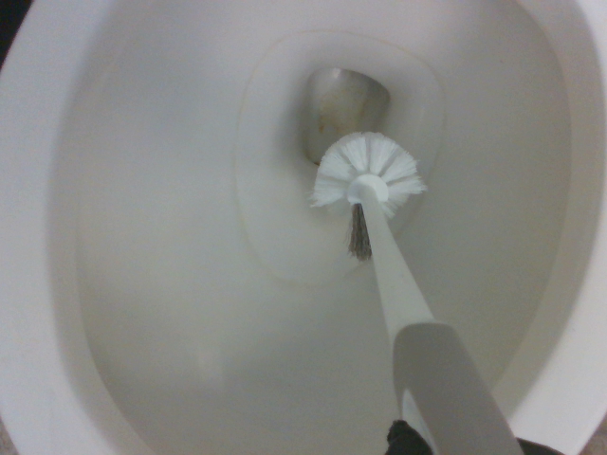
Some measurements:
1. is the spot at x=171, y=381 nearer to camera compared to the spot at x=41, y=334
No.
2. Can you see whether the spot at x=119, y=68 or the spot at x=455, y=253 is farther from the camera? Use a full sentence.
Of the pair the spot at x=119, y=68 and the spot at x=455, y=253, the one farther out is the spot at x=455, y=253.
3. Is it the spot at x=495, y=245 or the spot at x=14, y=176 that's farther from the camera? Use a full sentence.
Of the spot at x=495, y=245 and the spot at x=14, y=176, the more remote from the camera is the spot at x=495, y=245.
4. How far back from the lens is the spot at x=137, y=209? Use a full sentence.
The z-distance from the camera to the spot at x=137, y=209 is 38.3 cm.
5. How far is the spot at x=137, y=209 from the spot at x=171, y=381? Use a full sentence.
The actual distance between the spot at x=137, y=209 and the spot at x=171, y=381 is close to 11.5 cm.
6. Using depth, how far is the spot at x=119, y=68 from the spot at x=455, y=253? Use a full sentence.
The Euclidean distance from the spot at x=119, y=68 to the spot at x=455, y=253 measures 25.6 cm.
